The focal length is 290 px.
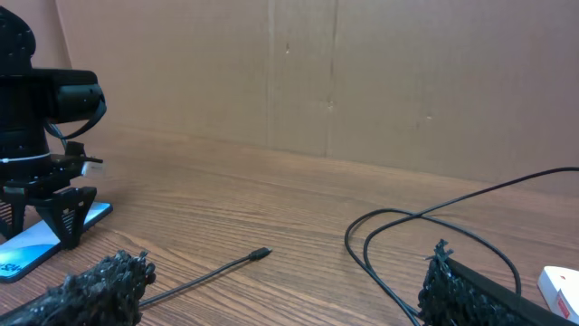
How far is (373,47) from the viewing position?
1.803ft

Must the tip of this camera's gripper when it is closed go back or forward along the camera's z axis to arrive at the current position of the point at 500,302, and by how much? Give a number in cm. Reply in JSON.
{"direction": "back", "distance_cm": 3.1}

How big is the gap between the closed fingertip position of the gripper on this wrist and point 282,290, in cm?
25.1

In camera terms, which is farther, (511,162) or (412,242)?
(511,162)

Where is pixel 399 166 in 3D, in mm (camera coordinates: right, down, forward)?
(233, 10, 607)

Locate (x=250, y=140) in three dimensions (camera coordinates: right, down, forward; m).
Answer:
(-0.091, -0.051, 0.729)

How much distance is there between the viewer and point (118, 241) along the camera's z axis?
0.396 m

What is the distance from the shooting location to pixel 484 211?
1.524ft

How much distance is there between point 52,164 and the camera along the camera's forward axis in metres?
0.373

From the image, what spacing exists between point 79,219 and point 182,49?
0.486 m

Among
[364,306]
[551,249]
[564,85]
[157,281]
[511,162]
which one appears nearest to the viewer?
[364,306]

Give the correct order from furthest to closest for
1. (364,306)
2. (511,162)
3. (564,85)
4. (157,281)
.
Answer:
1. (511,162)
2. (564,85)
3. (157,281)
4. (364,306)

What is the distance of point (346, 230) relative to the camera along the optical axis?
41.4cm

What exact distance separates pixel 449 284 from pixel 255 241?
335 millimetres

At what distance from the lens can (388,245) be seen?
387mm

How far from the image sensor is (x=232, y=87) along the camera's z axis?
69.8 centimetres

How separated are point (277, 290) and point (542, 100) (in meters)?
0.517

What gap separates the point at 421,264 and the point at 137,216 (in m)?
0.408

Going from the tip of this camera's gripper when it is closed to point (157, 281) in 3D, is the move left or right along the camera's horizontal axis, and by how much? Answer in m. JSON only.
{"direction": "left", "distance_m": 0.147}

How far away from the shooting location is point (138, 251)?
0.377 meters

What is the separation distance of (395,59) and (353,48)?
0.082 meters

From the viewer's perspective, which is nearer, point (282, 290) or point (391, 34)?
point (282, 290)

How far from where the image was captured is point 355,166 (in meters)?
0.617

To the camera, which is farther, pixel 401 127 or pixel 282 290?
pixel 401 127

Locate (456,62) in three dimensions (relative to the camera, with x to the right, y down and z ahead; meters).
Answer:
(0.295, -0.171, 0.506)

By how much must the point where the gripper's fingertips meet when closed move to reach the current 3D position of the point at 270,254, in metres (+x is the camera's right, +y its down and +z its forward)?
(-0.020, 0.083, 0.278)

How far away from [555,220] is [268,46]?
23.26 inches
